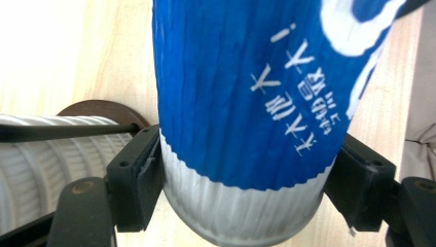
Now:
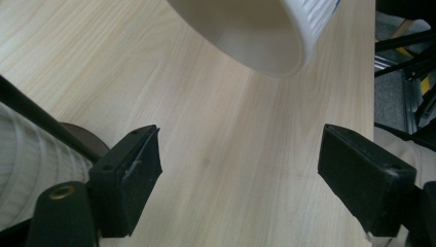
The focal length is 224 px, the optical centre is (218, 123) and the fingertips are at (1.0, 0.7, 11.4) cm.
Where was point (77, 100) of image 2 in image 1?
[91, 72]
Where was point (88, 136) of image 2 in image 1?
[114, 106]
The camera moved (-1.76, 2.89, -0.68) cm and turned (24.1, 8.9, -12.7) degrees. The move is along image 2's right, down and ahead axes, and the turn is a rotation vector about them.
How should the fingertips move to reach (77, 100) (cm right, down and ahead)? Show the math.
In image 1: (91, 72)
Lens distortion: small
Without the rotation = (91, 72) rotated by (-24.1, -8.9, 12.7) degrees = (51, 134)
Parallax in y = 134 − 100 = 34 px
Pixels from centre = 134 − 123 = 11 px
Depth = (focal length × move down − pixels from centre × move ahead) ÷ parallax = (224 × 2.89 − 11 × (-0.68)) ÷ 34 = (647.36 − (-7.48)) ÷ 34 = 654.84 ÷ 34 = 19.3 cm
Right of the camera = (x − centre x) × depth ÷ focal length = (77 − 218) × 19.3 ÷ 224 = -12.1 cm
Down from the camera = (y − centre y) × depth ÷ focal length = (100 − 123) × 19.3 ÷ 224 = -2.0 cm
From the fingertips = (right, down, depth) − fingertips = (-12.1, -2.0, 19.3) − (1.0, 0.7, 11.4) = (-13.1, -2.7, 7.9) cm
Is that point where the fingertips would close? no
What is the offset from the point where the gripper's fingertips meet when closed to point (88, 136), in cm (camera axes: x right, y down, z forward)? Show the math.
In image 1: (114, 106)
Lens distortion: small
Without the rotation = (114, 106) rotated by (-24.1, -8.9, 12.7) degrees = (59, 175)
Parallax in y = 175 − 136 = 39 px
Pixels from centre = 175 − 123 = 52 px
Depth = (focal length × move down − pixels from centre × move ahead) ÷ parallax = (224 × 2.89 − 52 × (-0.68)) ÷ 39 = (647.36 − (-35.36)) ÷ 39 = 682.72 ÷ 39 = 17.5 cm
Right of the camera = (x − centre x) × depth ÷ focal length = (88 − 218) × 17.5 ÷ 224 = -10.2 cm
Down from the camera = (y − centre y) × depth ÷ focal length = (136 − 123) × 17.5 ÷ 224 = 1.0 cm
From the fingertips = (right, down, depth) − fingertips = (-10.2, 1.0, 17.5) − (1.0, 0.7, 11.4) = (-11.2, 0.3, 6.1) cm
Is that point where the fingertips would close? no
